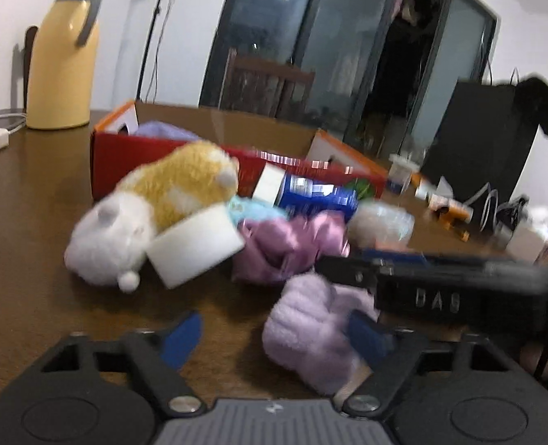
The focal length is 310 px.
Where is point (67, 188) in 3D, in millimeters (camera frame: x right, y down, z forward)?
(-225, -41, 277)

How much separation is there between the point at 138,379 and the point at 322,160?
1.547 feet

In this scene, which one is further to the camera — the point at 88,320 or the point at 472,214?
the point at 472,214

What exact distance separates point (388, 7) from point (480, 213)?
2.106m

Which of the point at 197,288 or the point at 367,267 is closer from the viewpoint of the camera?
the point at 367,267

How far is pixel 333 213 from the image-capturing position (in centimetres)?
26.0

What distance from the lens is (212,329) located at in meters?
0.176

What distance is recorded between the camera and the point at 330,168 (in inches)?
12.54

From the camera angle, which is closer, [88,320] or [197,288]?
[88,320]

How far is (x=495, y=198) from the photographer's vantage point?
558 mm

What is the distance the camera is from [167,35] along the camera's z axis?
1.583 m

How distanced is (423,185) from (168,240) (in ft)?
2.270

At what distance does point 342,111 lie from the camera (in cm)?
223.8

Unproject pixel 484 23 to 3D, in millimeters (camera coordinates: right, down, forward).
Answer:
(1970, -1933, 1908)

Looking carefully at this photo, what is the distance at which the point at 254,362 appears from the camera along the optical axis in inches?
6.38

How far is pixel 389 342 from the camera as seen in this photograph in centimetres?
9.2

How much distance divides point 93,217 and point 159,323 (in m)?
0.076

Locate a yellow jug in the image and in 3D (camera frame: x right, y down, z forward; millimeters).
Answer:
(62,53), at (-365, -301, 375)
